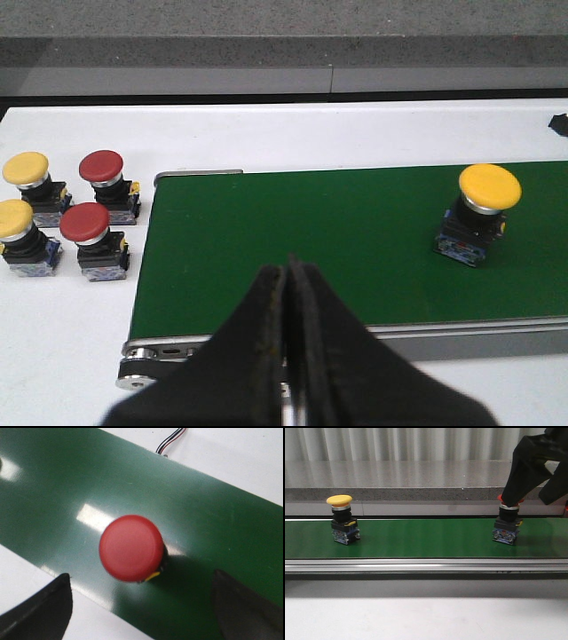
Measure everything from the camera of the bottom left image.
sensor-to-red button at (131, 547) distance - 12.1 centimetres
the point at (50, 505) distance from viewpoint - 21.5 centimetres
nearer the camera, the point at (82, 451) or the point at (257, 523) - the point at (257, 523)
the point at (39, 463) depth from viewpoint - 22.4 centimetres
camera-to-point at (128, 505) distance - 20.5 centimetres
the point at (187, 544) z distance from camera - 19.2 centimetres
